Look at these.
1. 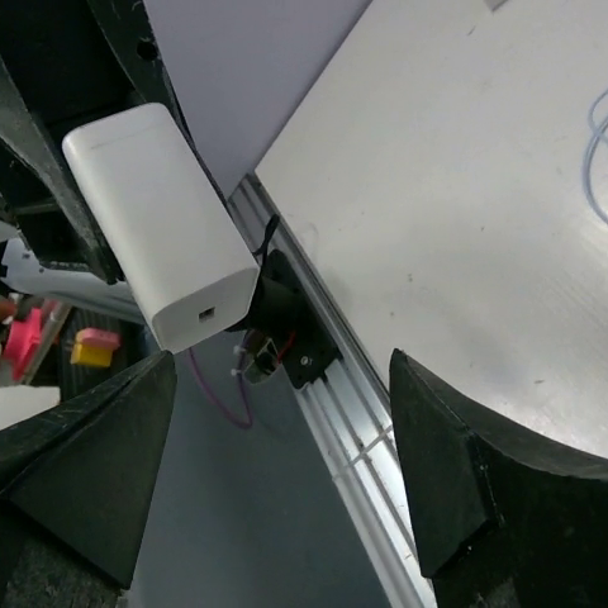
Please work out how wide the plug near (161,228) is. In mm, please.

31

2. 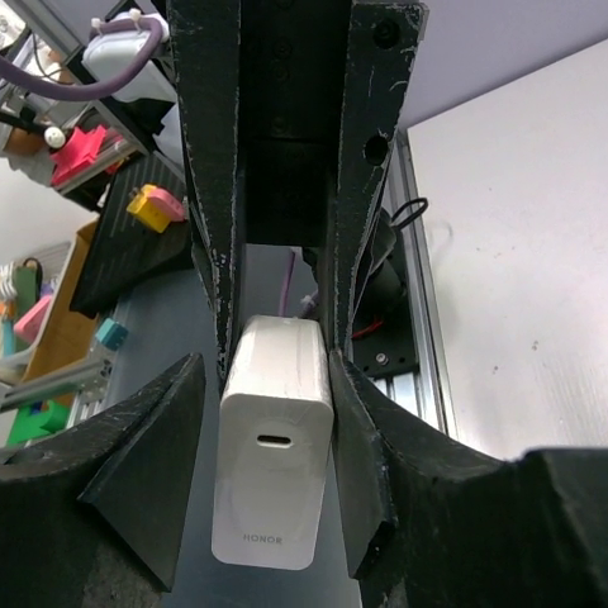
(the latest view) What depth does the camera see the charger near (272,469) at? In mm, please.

131

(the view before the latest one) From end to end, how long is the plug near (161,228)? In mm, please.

68

